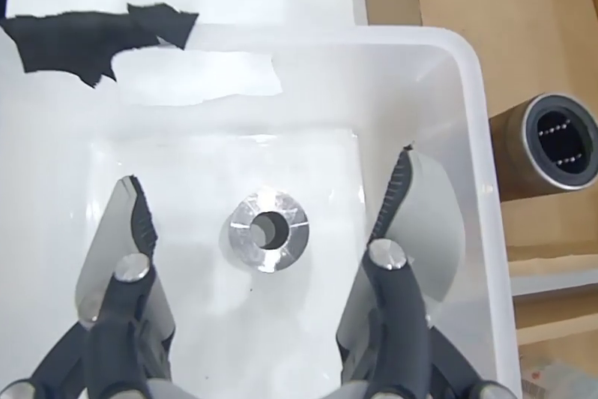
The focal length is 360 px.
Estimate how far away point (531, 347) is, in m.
0.22
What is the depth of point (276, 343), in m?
0.21
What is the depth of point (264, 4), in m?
0.24
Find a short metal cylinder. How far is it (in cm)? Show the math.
Position in the image: (534, 166)
Edge pixels: (540, 95), (555, 192)
Size in pixels = sqrt((555 - 540)**2 + (192 - 95)**2) = 98 px
True size ~ 4.9 cm
Depth = focal length * true size / size in pixels = 360 * 4.9 / 98 = 18.0 cm
